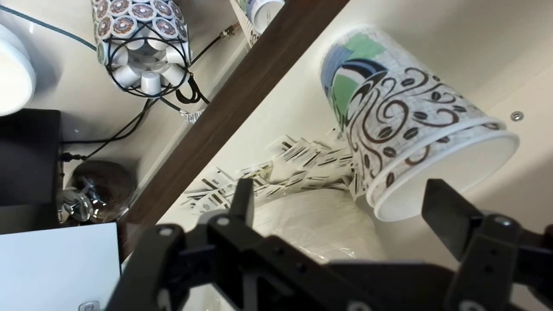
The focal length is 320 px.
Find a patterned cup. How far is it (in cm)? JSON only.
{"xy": [397, 108], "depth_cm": 18.2}
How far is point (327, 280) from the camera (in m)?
0.08
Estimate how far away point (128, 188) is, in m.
1.20
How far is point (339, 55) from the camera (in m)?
0.23
